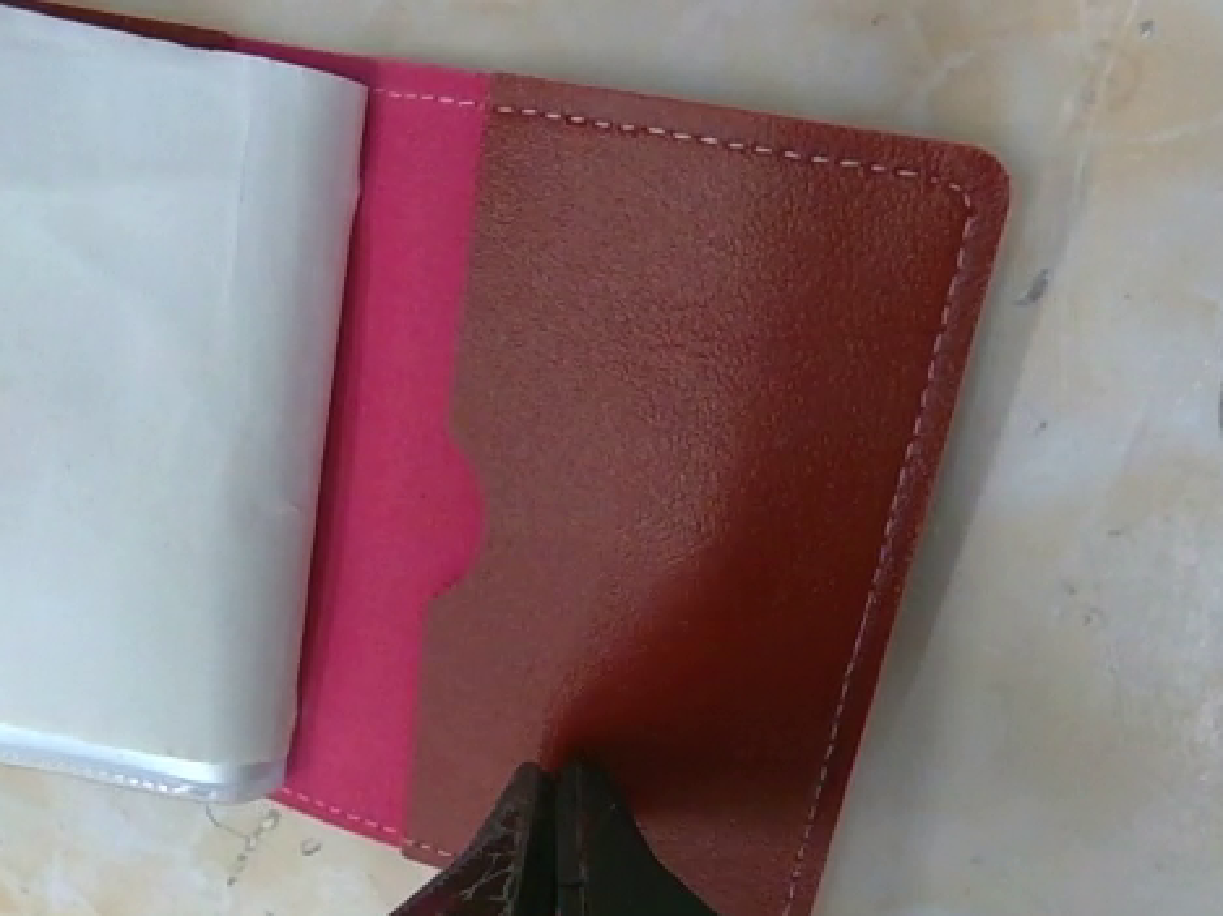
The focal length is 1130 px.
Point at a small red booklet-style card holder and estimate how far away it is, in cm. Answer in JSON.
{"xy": [666, 283], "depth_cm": 13.1}
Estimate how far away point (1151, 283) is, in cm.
12.0
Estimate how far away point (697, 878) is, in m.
0.150
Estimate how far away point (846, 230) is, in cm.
12.3
